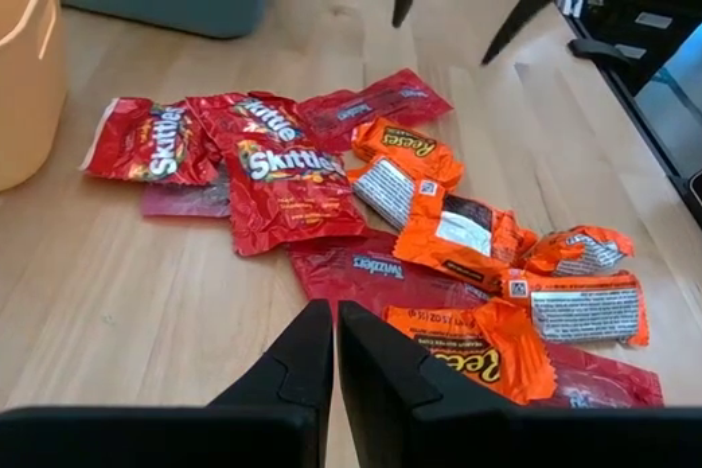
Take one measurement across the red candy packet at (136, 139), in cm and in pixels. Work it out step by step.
Physical size ≈ 6.5 cm
Edges: (95, 136), (213, 145)
Size in pixels = √((213 - 95)² + (145 - 136)²) = 118 px
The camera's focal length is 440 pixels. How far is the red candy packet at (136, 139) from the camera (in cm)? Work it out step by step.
Depth = focal length · physical size / size in pixels = 440 · 6.5 / 118 = 24.2 cm
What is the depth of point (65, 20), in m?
0.326
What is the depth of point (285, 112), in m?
0.271
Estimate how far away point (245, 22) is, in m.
0.331
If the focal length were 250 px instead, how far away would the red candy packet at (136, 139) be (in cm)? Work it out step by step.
Depth = focal length · physical size / size in pixels = 250 · 6.5 / 118 = 13.8 cm
